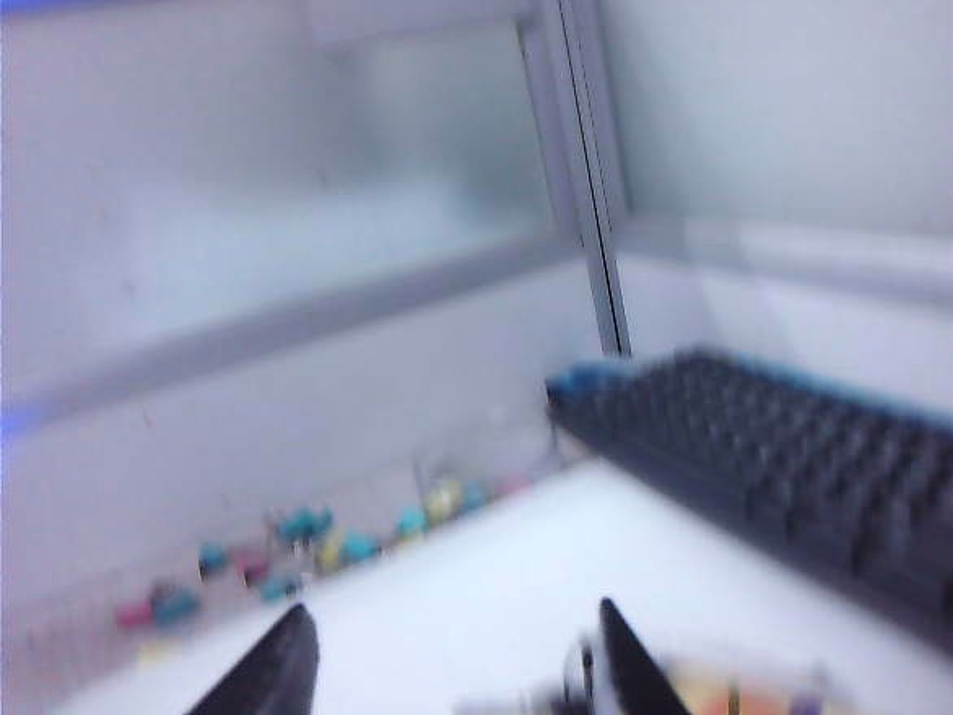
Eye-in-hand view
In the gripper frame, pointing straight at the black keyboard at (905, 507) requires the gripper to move down.
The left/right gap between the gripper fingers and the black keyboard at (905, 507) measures 6.6 in right.
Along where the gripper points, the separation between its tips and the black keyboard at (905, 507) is 6.8 in.
